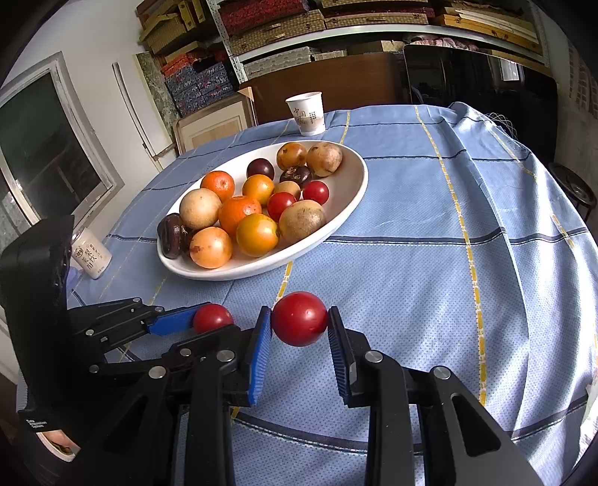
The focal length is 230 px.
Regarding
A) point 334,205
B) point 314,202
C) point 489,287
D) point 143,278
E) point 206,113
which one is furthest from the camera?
point 206,113

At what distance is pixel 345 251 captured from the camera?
19.8 cm

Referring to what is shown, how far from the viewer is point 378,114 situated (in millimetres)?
415

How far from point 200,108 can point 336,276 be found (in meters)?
1.61

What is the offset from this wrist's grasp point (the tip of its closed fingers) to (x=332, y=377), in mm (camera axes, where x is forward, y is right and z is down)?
(3, 19, 43)

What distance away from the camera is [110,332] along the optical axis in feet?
0.38

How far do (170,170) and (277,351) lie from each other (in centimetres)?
62.5

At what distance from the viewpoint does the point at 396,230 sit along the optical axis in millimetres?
198

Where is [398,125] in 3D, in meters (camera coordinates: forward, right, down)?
(0.369, 0.190, -0.252)

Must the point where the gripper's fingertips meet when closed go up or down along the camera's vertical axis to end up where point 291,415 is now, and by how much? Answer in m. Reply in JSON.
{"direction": "down", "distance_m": 0.065}

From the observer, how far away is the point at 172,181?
0.48m

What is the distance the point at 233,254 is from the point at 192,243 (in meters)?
0.04

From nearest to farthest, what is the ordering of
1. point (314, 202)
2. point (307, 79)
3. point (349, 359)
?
1. point (349, 359)
2. point (314, 202)
3. point (307, 79)

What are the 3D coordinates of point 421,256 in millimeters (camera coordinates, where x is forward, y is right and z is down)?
(172, 99, 2)

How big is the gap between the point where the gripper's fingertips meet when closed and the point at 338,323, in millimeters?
30

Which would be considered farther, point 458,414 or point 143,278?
point 143,278

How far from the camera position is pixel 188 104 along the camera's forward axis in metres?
1.24

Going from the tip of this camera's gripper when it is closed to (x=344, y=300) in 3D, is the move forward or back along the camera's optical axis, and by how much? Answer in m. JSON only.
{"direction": "forward", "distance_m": 0.037}

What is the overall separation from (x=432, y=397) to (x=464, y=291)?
11.3cm

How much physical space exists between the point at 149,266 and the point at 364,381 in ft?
1.01

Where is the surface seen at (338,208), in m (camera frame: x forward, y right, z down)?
(0.220, 0.037, -0.045)

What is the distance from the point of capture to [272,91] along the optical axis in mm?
1045

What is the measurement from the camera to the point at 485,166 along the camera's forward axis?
22.1 cm

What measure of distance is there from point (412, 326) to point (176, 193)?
46.8 centimetres

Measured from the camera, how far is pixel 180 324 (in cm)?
15.7

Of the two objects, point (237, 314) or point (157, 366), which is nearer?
point (157, 366)

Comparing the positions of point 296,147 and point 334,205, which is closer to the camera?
point 334,205
